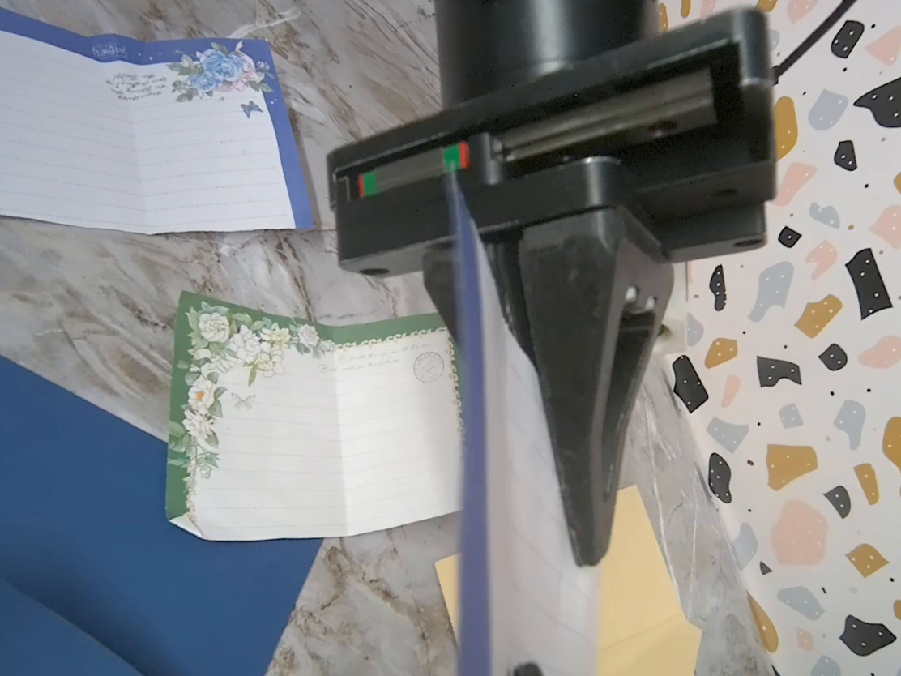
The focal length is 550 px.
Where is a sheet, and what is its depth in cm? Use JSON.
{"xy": [311, 412], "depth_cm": 31.9}
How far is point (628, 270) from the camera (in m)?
0.116
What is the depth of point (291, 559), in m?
0.282
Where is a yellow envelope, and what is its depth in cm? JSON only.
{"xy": [646, 659], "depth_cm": 40.6}
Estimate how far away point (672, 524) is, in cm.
49.8
